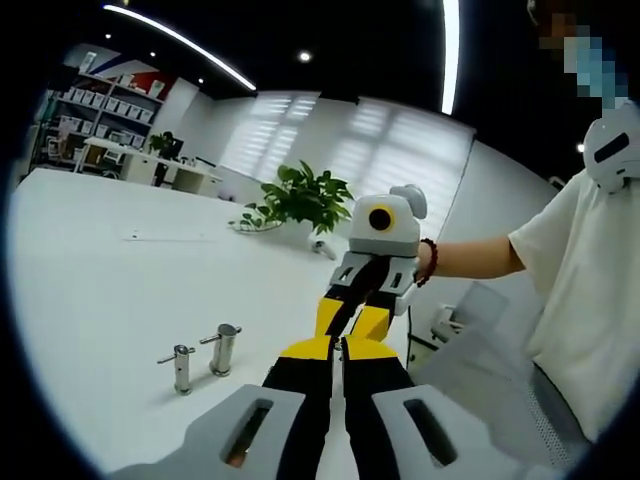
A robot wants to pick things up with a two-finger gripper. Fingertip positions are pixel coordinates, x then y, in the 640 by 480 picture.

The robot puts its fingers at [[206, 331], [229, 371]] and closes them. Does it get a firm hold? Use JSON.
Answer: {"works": true}

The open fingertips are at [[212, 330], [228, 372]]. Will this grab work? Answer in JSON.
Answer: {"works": true}

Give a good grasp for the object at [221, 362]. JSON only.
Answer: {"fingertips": [[195, 340], [249, 360]]}

